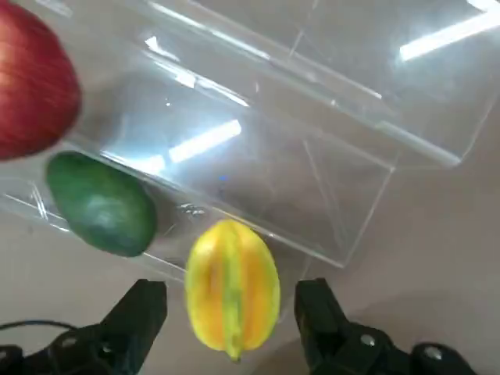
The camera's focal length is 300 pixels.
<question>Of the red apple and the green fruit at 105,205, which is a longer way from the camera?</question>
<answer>green fruit</answer>
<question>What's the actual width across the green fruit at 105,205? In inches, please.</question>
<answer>2.2</answer>
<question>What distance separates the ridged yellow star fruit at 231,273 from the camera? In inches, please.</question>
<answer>8.3</answer>
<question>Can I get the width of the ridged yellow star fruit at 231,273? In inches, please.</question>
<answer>2.8</answer>
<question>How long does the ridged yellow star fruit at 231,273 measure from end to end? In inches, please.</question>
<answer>4.0</answer>
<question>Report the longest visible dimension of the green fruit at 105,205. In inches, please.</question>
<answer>3.3</answer>
